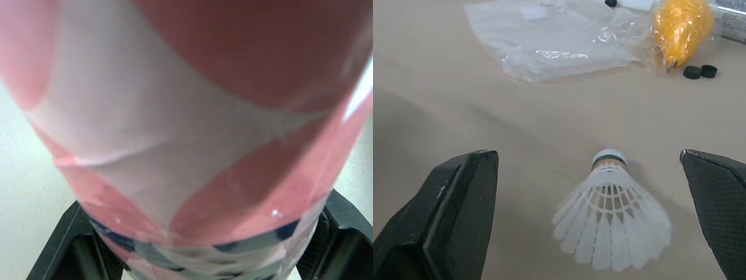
Query: how far the point at (485, 231) from the white shuttlecock located at (612, 217)
Measure in cm. Roughly is fine. Just the number.
Result: 12
Query: how far the point at (706, 224) from the point at (602, 169)
Measure in cm. Roughly is fine. Just the number.
Result: 11
Query: how far the point at (588, 210) from the point at (610, 143)
Measure in cm. Roughly is fine. Just the number.
Result: 7
Query: Which of the point at (607, 92) or the point at (610, 143) is the shorter distance from the camera?
Result: point at (610, 143)
